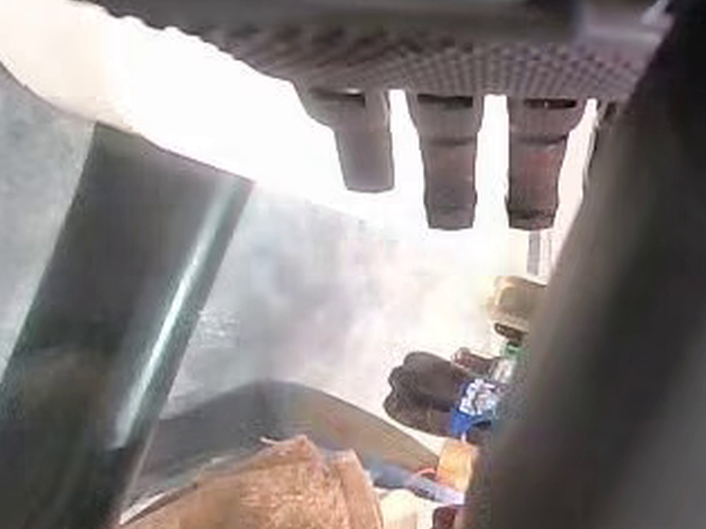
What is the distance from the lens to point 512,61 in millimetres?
76

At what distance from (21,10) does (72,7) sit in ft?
0.095

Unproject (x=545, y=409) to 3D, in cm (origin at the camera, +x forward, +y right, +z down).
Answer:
(7.4, 2.2, 1.7)

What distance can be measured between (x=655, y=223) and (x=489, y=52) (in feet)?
0.090

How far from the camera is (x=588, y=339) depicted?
0.225 feet

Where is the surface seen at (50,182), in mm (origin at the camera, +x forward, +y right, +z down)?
(739, -290, -80)

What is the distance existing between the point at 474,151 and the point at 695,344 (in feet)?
0.333

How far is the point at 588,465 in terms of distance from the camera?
0.227ft

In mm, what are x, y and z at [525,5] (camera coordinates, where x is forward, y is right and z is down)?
(61, 16, -24)

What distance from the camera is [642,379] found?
0.064 metres

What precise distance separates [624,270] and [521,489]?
30 millimetres

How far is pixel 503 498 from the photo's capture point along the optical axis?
0.263ft

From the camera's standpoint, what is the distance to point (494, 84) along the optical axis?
87 millimetres

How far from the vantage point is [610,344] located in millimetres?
66

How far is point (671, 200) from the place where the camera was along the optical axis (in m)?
0.060

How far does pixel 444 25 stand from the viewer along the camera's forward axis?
0.218 ft
